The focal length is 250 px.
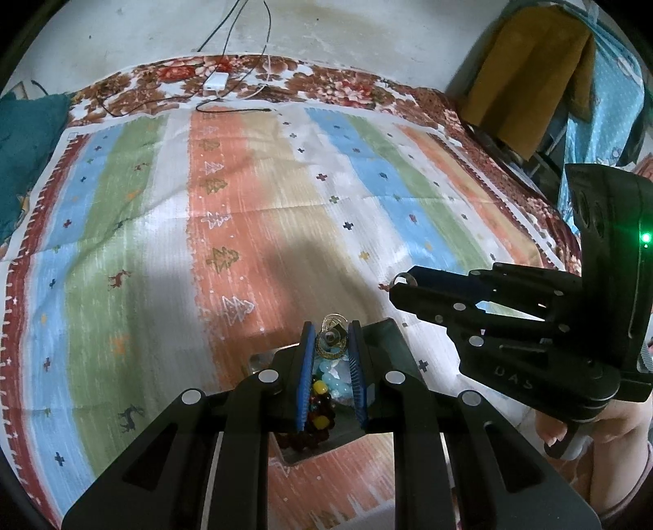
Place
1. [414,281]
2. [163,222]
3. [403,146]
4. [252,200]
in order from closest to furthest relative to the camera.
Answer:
[414,281] → [163,222] → [252,200] → [403,146]

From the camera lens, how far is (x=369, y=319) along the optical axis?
0.304 meters

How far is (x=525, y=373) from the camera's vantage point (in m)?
0.071

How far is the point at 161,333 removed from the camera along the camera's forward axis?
21.4 cm

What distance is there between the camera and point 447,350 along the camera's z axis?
0.303 meters

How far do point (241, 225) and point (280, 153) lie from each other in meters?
0.213

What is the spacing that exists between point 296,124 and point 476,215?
0.513 meters

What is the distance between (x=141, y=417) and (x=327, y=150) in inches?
21.78

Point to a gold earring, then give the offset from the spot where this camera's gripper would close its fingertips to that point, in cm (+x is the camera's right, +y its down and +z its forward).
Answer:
[332, 343], offset (0.1, 0.2, -1.0)

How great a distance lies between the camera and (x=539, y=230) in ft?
2.172

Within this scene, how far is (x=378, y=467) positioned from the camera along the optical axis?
0.191m

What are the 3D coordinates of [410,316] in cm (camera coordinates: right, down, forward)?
(10.5, 6.3, 31.7)

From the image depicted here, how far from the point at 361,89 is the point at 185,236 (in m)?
0.891

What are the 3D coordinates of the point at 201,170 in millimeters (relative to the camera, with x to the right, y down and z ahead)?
(-223, -170, 367)

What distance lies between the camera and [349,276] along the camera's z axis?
1.091ft

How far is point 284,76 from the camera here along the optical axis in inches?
26.37

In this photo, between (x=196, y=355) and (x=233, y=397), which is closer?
(x=233, y=397)

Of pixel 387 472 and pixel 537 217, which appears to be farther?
pixel 537 217
